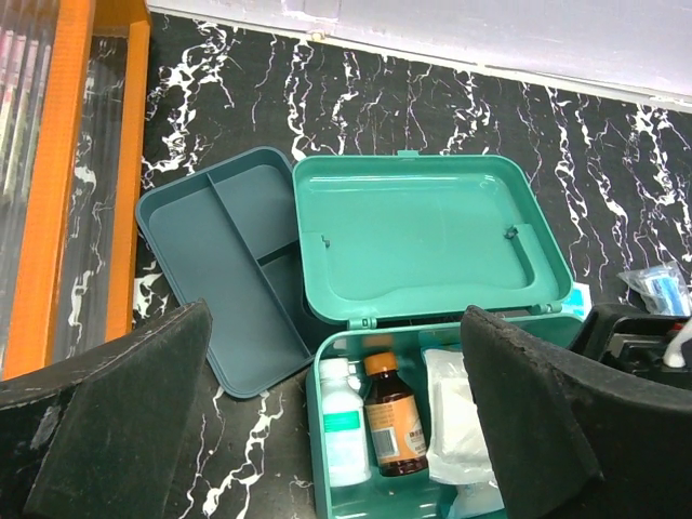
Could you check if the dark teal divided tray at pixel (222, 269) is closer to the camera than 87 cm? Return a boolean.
True
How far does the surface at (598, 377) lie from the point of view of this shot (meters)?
From the lens, the surface at (598, 377) is about 0.082 m away.
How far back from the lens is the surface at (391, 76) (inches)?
The distance from the camera to the surface at (391, 76) is 20.9 in.
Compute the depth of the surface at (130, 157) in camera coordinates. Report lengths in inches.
From the viewpoint of this photo, the surface at (130, 157) is 16.3 in away.
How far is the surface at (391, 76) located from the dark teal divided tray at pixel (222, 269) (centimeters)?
Measured in 3D, the distance from the surface at (391, 76) to the dark teal divided tray at pixel (222, 269) is 32.5 cm.
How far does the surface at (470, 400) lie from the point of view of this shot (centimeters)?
The camera is separated from the surface at (470, 400) by 34.5 cm.
